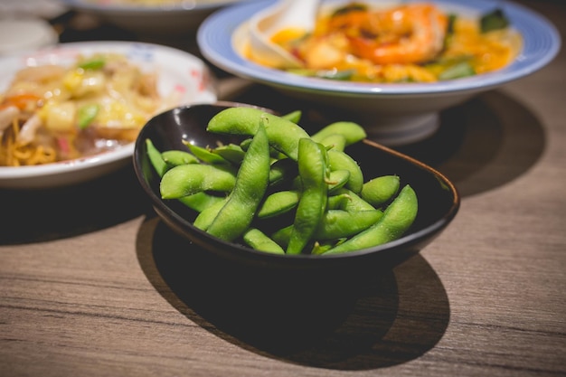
### Along its longest axis, how long is the pile of edamame? Roughly is fine.
0.12 m

### What's your best estimate of how long the bowl rim seen at 293,259 is? Roughly is fine.
0.13 m

### Need to know the nearer one: the bowl rim seen at 293,259 or the pile of edamame.
the bowl rim

### I want to know how far the green soybean pod seen at 245,191 is from the camera. Roughly is fine.
0.29 m

